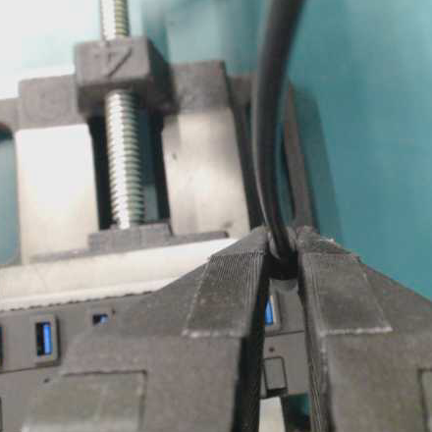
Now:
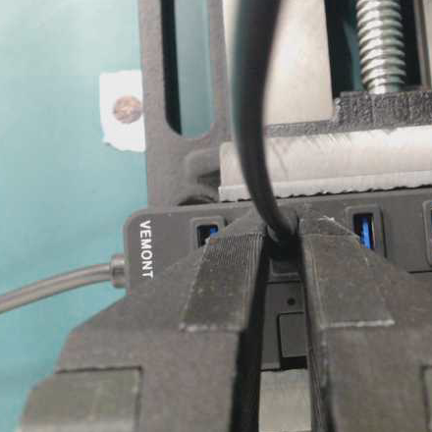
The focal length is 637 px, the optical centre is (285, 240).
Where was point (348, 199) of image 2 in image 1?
[90, 305]
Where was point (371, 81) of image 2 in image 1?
[118, 219]
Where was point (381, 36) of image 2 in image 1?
[126, 188]
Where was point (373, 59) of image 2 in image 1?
[120, 203]
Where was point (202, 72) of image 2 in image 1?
[13, 213]
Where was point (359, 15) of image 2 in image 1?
[111, 172]
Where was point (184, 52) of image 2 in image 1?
out of view
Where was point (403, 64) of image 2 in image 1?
[142, 206]
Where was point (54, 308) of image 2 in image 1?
out of view
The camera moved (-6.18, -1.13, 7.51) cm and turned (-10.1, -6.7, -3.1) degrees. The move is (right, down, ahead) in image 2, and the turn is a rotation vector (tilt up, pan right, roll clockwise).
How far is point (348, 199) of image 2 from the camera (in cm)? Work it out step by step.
In image 1: (90, 305)
Lens distortion: small
Corrected for the turn = (90, 305) rotated by (10.1, 6.7, 3.1) degrees = (169, 184)
Parallax in x = 169 - 348 = -179 px
Pixels from centre = 169 - 285 = -116 px
Depth = (focal length · move right - pixels from centre · move ahead) / parallax = (637 · (-6.18) - (-116) · 7.51) / (-179) = (-3936.66 - (-871.16)) / (-179) = -3065.5 / (-179) = 17.1 cm
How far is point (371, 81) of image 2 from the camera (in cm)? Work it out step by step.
In image 1: (118, 219)
Lens distortion: small
Corrected for the turn = (118, 219) rotated by (10.1, 6.7, 3.1) degrees = (197, 99)
Parallax in x = 197 - 371 = -174 px
Pixels from centre = 197 - 285 = -88 px
Depth = (focal length · move right - pixels from centre · move ahead) / parallax = (637 · (-6.18) - (-88) · 7.51) / (-174) = (-3936.66 - (-660.88)) / (-174) = -3275.78 / (-174) = 18.8 cm
